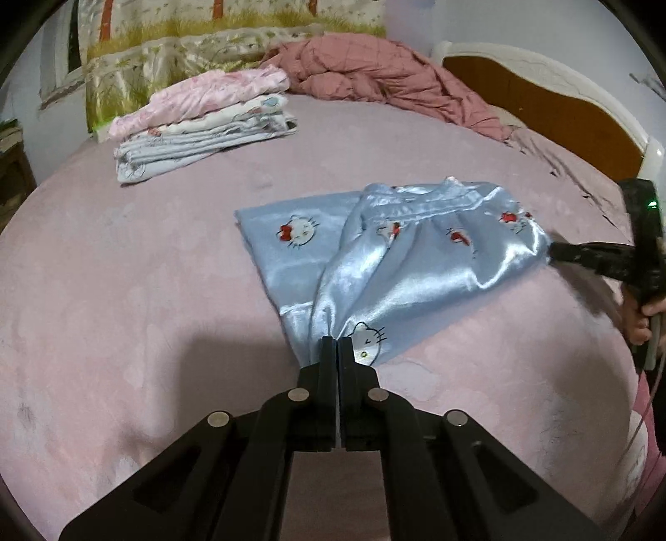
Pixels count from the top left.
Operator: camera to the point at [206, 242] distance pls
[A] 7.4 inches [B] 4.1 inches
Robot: A
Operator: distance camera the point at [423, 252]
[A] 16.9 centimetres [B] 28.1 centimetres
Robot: A
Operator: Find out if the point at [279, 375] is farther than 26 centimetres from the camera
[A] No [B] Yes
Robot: A
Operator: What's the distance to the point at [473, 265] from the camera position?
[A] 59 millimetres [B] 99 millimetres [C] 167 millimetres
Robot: C
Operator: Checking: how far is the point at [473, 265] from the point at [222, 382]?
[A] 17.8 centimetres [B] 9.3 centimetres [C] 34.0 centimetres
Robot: A
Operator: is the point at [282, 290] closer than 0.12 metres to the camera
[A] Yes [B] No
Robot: B
